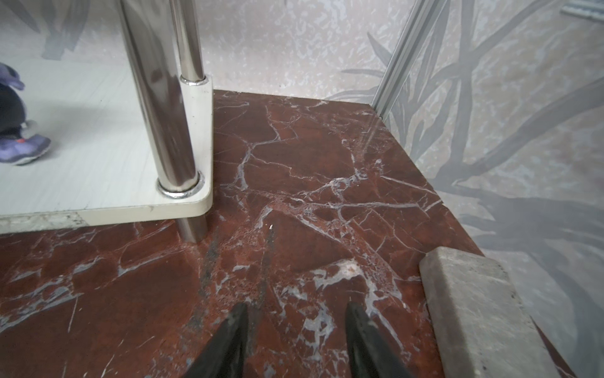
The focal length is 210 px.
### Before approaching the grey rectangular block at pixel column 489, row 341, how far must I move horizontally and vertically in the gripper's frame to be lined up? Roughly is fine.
It's 0.14 m right and 0.07 m down.

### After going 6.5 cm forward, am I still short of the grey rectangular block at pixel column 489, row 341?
Nope

